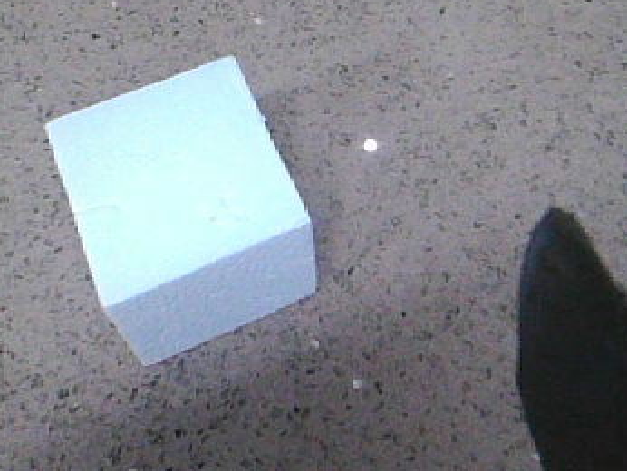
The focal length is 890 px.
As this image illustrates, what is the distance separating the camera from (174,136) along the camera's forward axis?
24.9cm

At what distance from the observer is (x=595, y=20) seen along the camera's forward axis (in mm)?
330

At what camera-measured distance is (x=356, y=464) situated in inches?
10.70

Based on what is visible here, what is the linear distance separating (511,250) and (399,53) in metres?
0.09

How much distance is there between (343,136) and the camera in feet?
1.03

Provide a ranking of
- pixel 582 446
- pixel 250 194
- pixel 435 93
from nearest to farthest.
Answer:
pixel 582 446 → pixel 250 194 → pixel 435 93

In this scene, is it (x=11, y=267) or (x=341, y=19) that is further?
(x=341, y=19)

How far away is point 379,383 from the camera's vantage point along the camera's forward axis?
0.921 ft

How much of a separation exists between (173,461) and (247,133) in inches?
3.97

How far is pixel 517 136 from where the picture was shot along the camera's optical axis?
0.31 metres

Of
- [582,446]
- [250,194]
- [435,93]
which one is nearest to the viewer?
[582,446]

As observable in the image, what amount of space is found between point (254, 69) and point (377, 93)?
47mm

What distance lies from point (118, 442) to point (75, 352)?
0.03 metres

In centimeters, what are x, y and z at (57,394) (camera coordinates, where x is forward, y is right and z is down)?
(28.1, -8.0, 4.9)

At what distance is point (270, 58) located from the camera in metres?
0.33

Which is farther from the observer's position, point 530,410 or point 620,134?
point 620,134

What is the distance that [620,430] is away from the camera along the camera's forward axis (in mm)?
92

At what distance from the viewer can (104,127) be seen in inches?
9.87

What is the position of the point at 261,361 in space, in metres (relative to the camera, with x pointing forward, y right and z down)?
(0.284, -0.016, 0.039)

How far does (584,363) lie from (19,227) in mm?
243

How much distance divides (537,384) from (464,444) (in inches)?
6.73

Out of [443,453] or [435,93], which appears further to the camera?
[435,93]

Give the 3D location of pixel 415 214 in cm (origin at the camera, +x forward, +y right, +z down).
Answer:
(30.2, 3.4, -0.7)
